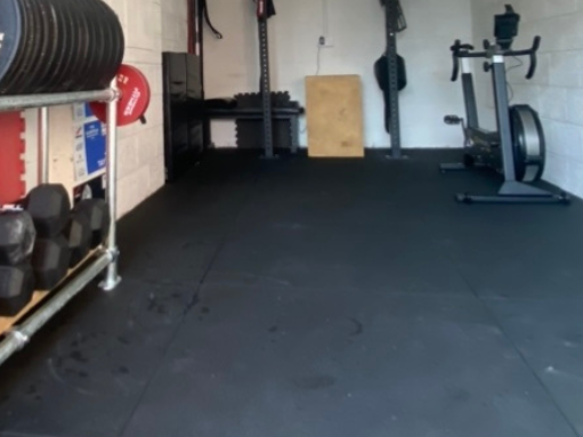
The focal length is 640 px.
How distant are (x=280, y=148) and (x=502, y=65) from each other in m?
3.00

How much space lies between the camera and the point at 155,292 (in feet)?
8.23

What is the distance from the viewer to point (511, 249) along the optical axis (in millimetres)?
3255

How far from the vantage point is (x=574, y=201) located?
4423mm

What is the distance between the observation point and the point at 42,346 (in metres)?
1.96

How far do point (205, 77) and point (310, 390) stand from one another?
6185 millimetres

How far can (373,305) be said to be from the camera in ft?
7.99

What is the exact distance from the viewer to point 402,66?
701 centimetres

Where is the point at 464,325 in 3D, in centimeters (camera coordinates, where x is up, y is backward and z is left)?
(-37, -225, -57)

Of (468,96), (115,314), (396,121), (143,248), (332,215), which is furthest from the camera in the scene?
(396,121)

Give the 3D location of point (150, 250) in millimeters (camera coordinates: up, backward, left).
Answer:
(-160, -3134, 714)

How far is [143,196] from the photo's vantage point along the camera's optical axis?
4407 millimetres

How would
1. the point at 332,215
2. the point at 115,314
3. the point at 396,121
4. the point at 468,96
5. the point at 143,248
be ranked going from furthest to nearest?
the point at 396,121 > the point at 468,96 > the point at 332,215 > the point at 143,248 > the point at 115,314

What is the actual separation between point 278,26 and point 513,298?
5.41m

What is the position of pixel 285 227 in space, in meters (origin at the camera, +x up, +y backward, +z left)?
(-0.06, -3.68, 0.05)

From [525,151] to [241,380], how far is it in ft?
10.8

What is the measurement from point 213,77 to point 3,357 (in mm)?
6269

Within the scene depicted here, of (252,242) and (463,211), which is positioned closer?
(252,242)

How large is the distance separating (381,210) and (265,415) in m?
2.68

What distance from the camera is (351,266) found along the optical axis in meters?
2.95

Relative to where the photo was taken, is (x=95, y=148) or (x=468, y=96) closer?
(x=95, y=148)

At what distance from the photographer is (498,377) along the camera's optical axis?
1871 mm
